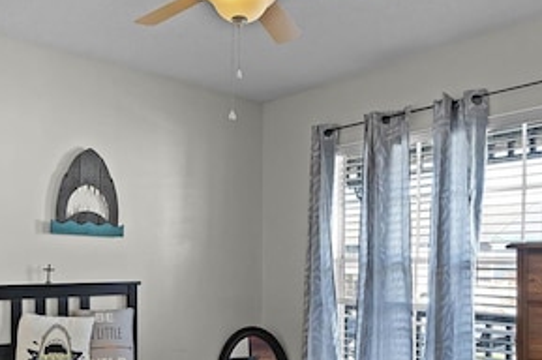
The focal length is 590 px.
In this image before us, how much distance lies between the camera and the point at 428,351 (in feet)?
10.9

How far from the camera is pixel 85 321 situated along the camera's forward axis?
3.26 m

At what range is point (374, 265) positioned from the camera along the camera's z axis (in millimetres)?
3714

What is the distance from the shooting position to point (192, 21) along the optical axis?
3.25 meters

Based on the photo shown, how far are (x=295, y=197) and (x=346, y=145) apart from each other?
1.87 ft

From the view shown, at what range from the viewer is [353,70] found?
4.01 meters

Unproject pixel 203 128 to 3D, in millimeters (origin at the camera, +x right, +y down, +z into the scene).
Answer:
(-496, -359, 4354)

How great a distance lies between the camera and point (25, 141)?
3410mm

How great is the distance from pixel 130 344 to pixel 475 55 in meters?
2.60

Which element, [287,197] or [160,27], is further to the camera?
[287,197]

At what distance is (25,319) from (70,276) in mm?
432

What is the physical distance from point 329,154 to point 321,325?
1192mm

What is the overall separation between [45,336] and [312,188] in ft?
6.72

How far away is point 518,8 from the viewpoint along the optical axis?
3.12 meters

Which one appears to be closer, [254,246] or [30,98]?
[30,98]

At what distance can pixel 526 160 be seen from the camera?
10.7 feet

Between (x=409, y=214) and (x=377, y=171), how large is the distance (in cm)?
34

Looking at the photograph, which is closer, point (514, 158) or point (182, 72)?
point (514, 158)

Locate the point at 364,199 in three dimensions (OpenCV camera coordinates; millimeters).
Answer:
(603, 140, 3863)

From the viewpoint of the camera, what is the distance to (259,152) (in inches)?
186

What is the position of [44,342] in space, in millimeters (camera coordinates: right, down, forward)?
(-1249, 891, 3102)
